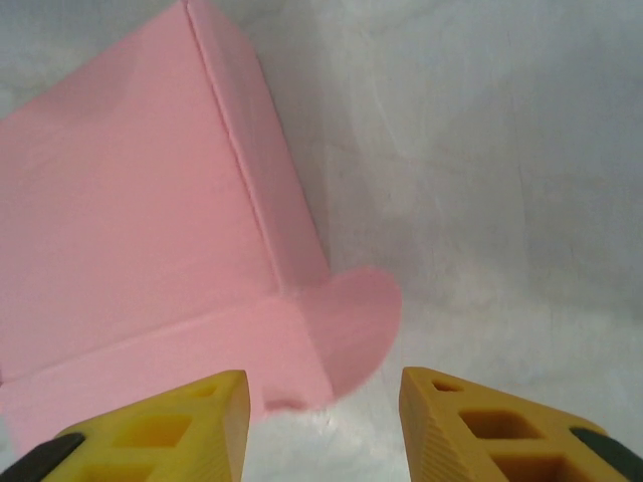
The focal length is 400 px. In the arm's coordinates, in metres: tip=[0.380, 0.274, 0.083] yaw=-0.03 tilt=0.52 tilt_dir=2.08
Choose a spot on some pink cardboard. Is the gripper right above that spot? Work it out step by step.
Pink cardboard: at (164, 261)
Spot straight below the gripper: (352, 351)
Gap right in the image: about -0.066 m
Gap up in the image: about 0.029 m
Image right, in the arm's axes = (cos(yaw), sin(yaw)) = (cos(-0.03), sin(-0.03)) = (1.000, -0.030)
Image up, in the arm's axes = (-sin(yaw), cos(yaw)) = (0.030, 1.000)
Move = gap right * image right + gap up * image up = -0.066 * (1.000, -0.030) + 0.029 * (0.030, 1.000) = (-0.065, 0.031) m
Goal = tip + move = (0.380, 0.274) + (-0.065, 0.031) = (0.315, 0.305) m
Length of the move = sqrt((-0.065)^2 + 0.031^2) = 0.072 m
Lined up (within 0.02 m)? 0.072 >= 0.02, so no
